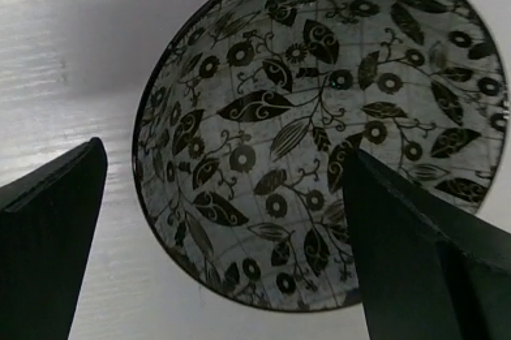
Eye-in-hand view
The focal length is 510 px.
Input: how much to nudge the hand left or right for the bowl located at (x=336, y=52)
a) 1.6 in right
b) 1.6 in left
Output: a)
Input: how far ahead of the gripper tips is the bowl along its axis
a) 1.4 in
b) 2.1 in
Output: b)
